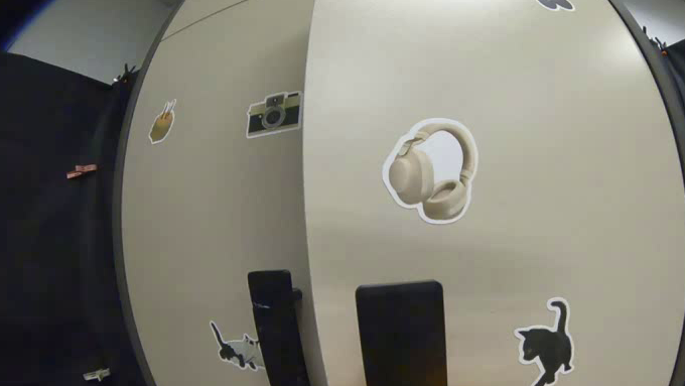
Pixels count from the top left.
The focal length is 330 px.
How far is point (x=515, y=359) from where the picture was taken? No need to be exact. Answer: around 14 centimeters
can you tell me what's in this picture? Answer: a beige panelled surface with cutout stickers of headphones, a camera and cats on it, with two black gripper fingers at the bottom and dark curtains at the side.
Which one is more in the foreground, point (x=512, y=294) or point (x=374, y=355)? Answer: point (x=374, y=355)
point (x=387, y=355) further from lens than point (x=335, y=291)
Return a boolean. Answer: false
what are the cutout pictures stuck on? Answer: a smooth beige panelled surface
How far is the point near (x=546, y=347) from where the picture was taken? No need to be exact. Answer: around 14 centimeters
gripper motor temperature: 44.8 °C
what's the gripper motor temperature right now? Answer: 44.8 °C
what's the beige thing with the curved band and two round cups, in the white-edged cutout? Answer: a picture of headphones
